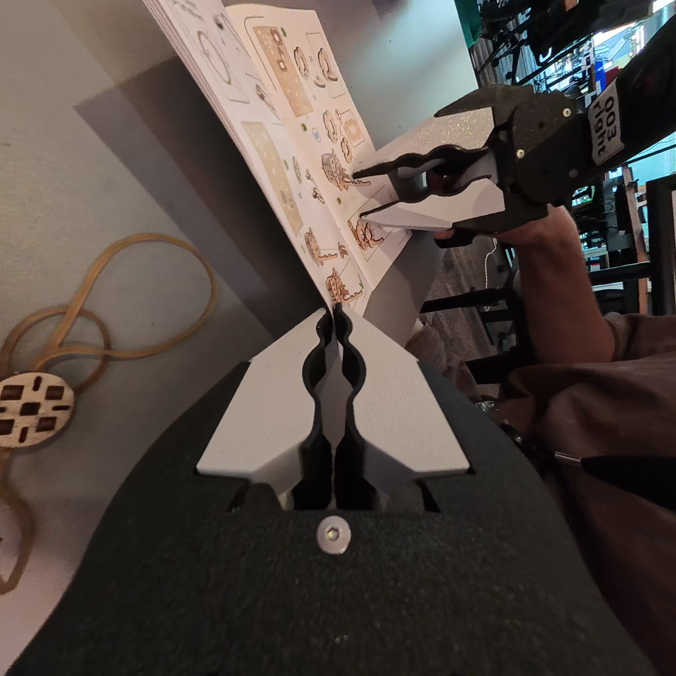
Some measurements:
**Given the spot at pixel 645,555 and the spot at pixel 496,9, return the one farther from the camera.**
spot at pixel 496,9

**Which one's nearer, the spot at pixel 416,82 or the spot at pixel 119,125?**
spot at pixel 119,125

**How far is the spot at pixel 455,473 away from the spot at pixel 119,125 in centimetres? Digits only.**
16.3

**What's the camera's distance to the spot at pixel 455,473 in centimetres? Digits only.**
6.4

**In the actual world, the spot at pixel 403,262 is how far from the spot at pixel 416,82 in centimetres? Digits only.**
19.8

